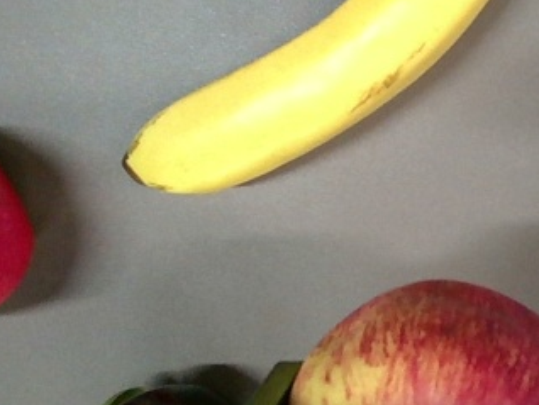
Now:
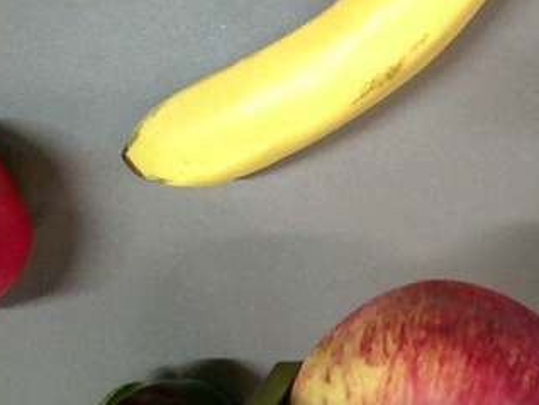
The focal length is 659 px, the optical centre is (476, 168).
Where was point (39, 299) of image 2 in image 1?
[40, 305]
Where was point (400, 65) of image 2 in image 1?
[398, 73]
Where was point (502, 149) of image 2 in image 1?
[499, 156]
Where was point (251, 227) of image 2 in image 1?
[251, 234]
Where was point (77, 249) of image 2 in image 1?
[77, 256]
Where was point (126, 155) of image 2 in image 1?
[126, 162]
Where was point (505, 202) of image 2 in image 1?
[503, 208]
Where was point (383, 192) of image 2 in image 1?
[382, 198]
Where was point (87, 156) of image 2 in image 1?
[87, 163]
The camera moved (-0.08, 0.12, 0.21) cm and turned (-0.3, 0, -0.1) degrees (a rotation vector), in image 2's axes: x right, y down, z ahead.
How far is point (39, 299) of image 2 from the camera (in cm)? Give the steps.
In image 1: (40, 305)
Lens distortion: too large to triangulate
Depth ≈ 26.5 cm
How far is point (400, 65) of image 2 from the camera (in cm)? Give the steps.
In image 1: (398, 73)
Lens distortion: small
With the camera's turn undone = (398, 73) rotated by (0.3, 0, 0.1) degrees = (398, 69)
Parallax in y = 69 − 65 = 4 px, too small to triangulate
Depth ≈ 21.0 cm
